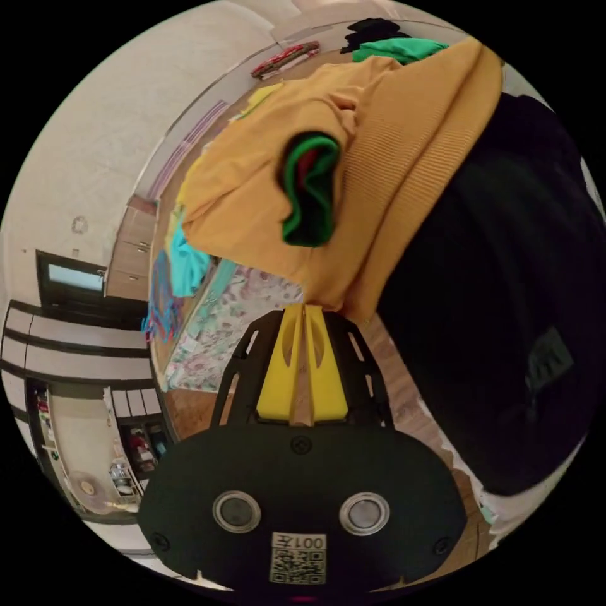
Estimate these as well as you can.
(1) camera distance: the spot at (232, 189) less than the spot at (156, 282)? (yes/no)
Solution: yes
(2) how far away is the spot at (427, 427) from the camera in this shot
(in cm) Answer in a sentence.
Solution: The camera is 52.3 centimeters from the spot at (427, 427).
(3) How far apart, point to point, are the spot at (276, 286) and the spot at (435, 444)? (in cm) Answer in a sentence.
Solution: My estimate is 88.8 centimeters.
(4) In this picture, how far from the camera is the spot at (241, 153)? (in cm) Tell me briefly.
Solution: Around 20.8 centimeters.
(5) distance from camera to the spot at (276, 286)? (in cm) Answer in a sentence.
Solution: The depth is 45.0 centimeters.
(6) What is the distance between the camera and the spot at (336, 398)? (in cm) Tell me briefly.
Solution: Approximately 6.6 centimeters.
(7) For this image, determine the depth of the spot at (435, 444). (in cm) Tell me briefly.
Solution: Around 49.3 centimeters.
